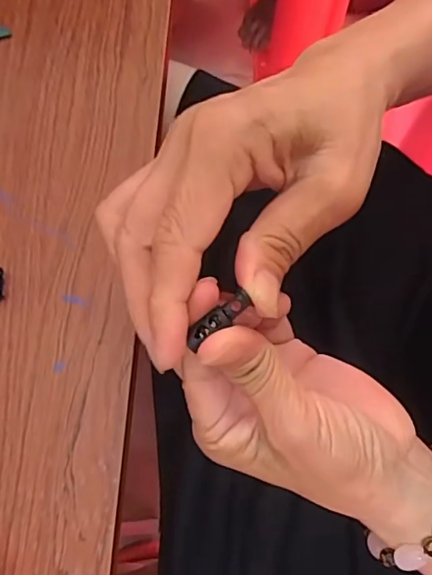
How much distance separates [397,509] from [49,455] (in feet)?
0.592

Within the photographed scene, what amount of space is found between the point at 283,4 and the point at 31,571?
680 millimetres

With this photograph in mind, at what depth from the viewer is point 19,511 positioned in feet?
0.897

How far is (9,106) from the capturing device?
1.140ft

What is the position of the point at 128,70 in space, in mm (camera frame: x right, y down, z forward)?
(-56, -138, 348)

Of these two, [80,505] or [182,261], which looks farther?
[80,505]

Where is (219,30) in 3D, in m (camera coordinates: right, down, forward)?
(0.008, -0.475, 1.010)

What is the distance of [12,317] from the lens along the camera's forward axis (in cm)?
30.5

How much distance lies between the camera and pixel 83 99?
13.62 inches

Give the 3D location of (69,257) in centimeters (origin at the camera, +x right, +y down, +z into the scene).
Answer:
(-8.6, -1.7, 31.3)

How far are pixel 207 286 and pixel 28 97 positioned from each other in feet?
0.755

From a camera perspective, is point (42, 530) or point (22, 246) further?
point (22, 246)

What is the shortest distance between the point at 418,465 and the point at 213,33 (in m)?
0.967

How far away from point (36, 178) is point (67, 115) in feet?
0.151

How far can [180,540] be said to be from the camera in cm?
34.6

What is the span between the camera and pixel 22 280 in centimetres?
31.0

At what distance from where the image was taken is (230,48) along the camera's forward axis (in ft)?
3.409

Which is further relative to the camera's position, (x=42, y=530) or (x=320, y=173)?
(x=42, y=530)

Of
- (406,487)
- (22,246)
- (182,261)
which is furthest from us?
(22,246)

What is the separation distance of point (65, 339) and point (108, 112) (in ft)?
0.486

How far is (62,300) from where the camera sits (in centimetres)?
30.5

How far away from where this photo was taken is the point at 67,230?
31.8 cm

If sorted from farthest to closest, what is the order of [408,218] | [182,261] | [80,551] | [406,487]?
1. [408,218]
2. [80,551]
3. [406,487]
4. [182,261]
